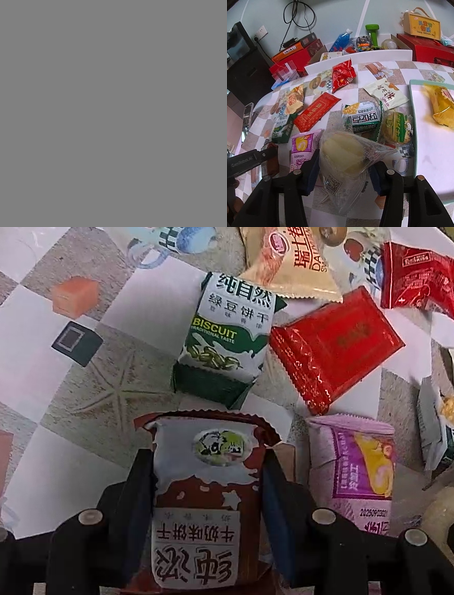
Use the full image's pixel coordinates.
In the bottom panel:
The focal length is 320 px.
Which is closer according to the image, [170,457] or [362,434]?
[170,457]

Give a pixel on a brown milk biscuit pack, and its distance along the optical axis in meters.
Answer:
(201, 512), 0.107 meters

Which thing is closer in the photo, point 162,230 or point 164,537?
point 164,537

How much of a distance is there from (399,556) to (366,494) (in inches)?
2.99

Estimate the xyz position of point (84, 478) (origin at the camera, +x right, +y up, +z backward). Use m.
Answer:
(-0.068, -0.034, -0.141)

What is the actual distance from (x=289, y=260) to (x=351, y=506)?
139 mm

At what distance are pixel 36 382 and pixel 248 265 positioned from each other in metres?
0.146

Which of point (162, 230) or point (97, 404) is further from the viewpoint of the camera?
point (162, 230)

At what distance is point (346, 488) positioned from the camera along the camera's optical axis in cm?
14.2

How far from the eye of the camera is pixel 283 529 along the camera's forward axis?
0.084 metres

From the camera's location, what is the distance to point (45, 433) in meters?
0.140

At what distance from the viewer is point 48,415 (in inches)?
5.62

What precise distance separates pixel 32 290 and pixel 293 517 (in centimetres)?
18.3

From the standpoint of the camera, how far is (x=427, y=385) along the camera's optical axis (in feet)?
0.668

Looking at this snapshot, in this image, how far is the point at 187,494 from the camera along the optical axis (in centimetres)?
10.7

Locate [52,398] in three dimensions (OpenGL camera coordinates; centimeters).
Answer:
(-9.0, 0.5, -14.6)

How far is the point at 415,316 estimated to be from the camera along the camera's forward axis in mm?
248

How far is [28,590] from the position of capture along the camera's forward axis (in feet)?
0.204

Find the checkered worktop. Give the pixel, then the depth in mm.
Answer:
(24, 312), 150 mm
